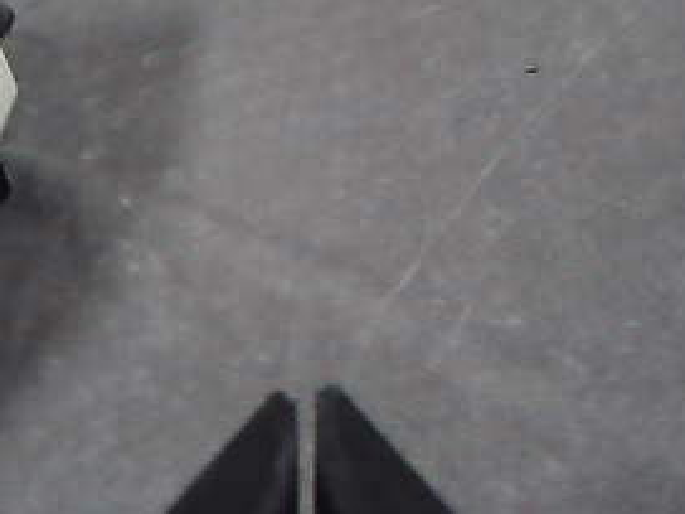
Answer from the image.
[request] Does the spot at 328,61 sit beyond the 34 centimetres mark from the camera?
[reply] Yes
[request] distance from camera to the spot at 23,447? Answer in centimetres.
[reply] 33.1
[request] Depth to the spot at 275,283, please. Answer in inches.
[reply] 14.5
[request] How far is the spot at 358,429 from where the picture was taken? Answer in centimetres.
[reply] 11.2
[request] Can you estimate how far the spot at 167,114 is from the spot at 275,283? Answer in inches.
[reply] 5.6
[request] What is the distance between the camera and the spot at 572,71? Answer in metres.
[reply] 0.436
